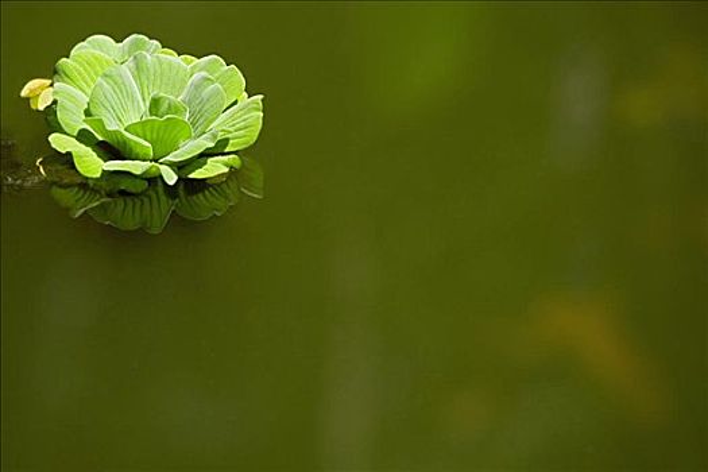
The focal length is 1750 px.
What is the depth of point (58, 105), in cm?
104.4
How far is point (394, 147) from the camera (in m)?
1.098
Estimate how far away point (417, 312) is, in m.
1.049
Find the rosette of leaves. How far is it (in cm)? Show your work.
Location: (147, 134)
Edges: (20, 93), (258, 166)
Size in pixels = √((258 − 20)² + (166 − 93)²) = 249 px
Actual size ≈ 15.0 cm
Depth = focal length × actual size / size in pixels = 1750 × 15.0 / 249 = 105.4 cm
